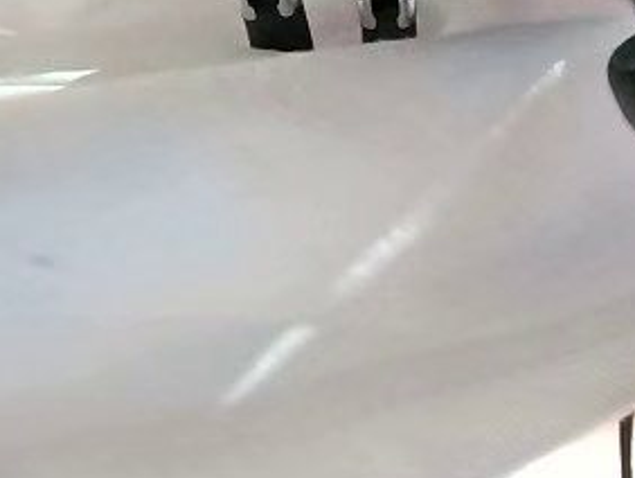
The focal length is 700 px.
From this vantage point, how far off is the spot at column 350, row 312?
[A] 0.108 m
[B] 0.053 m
[A]
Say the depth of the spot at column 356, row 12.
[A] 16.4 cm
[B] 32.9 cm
[A]
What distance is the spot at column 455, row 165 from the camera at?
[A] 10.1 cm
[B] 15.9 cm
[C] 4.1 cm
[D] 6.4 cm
[A]
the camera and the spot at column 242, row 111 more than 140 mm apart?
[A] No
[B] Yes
[A]
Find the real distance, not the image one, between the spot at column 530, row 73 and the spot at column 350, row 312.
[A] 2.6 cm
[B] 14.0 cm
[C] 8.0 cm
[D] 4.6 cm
[D]
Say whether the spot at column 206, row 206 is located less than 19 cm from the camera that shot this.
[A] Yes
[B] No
[A]
